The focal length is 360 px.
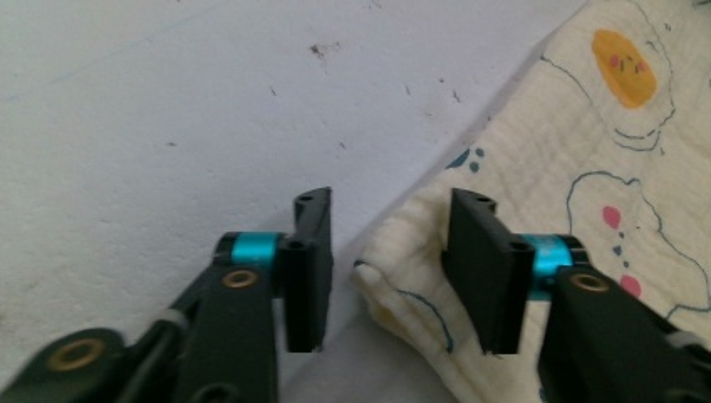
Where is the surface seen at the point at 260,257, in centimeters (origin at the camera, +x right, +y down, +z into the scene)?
(-1.9, 1.2, 7.6)

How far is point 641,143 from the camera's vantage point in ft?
0.48

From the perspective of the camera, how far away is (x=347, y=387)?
3.75 inches

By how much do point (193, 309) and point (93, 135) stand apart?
0.255 feet

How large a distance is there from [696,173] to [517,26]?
104mm

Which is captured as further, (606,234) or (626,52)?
(626,52)

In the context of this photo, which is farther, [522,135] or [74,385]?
[522,135]

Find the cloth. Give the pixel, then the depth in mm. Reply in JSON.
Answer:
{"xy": [544, 151], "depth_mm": 126}

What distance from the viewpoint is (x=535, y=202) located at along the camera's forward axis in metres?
0.10

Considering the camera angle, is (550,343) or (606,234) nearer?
(550,343)

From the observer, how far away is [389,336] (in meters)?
0.10

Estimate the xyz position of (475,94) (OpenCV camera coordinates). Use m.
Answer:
(0.051, -0.045, 0.153)

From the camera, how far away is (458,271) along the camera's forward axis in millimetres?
86

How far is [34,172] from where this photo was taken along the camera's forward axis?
10.2 centimetres

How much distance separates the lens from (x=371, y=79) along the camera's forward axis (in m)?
0.14

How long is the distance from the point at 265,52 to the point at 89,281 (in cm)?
9.6

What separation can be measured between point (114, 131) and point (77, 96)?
0.02m

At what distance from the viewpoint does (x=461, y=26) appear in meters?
0.17
